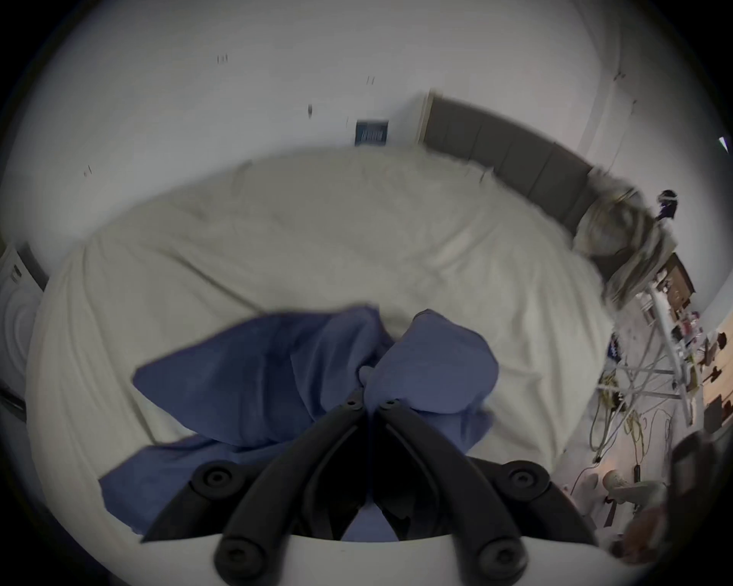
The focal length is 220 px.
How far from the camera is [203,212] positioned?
399mm

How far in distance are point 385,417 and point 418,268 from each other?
0.305 m

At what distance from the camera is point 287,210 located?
0.419 m

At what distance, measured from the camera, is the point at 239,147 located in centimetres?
63.6

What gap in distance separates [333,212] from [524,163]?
69.9 centimetres

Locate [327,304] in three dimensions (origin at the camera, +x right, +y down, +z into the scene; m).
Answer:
(-0.053, 0.015, 0.292)

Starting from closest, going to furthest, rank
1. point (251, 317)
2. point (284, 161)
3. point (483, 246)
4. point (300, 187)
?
point (251, 317), point (483, 246), point (300, 187), point (284, 161)

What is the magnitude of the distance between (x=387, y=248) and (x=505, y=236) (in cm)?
32.2

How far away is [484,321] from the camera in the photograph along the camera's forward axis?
12.20 inches

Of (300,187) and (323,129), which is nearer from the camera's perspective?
(300,187)

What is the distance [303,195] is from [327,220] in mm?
123

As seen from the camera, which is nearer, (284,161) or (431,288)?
(431,288)

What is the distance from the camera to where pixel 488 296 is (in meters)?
0.343

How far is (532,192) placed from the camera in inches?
22.23

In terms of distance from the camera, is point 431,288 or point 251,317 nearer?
point 251,317

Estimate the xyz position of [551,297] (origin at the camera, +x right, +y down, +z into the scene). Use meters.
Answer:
(0.402, 0.009, 0.364)

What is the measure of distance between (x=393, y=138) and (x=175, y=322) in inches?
46.65

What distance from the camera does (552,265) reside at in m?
0.423

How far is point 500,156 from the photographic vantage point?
2.021ft

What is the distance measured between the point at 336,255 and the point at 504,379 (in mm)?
322

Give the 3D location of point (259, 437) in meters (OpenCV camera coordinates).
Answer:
(-0.096, 0.129, 0.152)

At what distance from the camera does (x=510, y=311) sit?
33.0 centimetres

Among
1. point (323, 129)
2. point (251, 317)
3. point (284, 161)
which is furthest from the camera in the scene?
point (323, 129)
